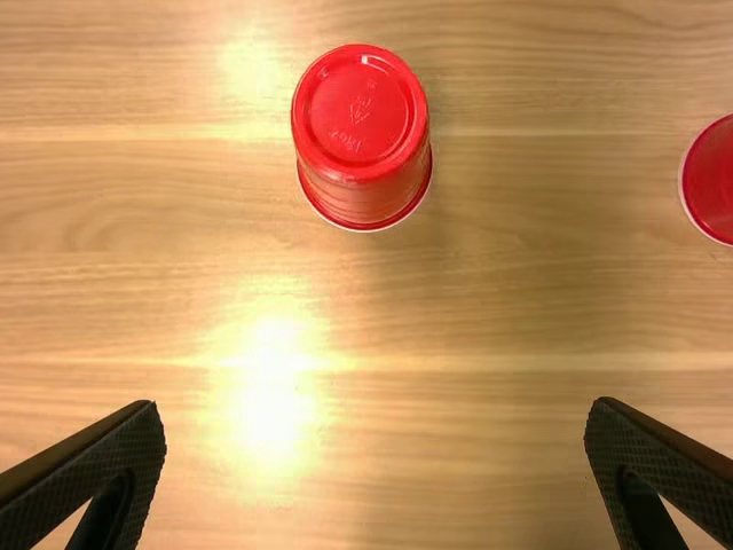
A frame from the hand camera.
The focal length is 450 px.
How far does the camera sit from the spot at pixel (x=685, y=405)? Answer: 32.3 cm
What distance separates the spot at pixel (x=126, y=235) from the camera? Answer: 31.6 cm
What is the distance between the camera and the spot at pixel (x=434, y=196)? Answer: 31.5 cm
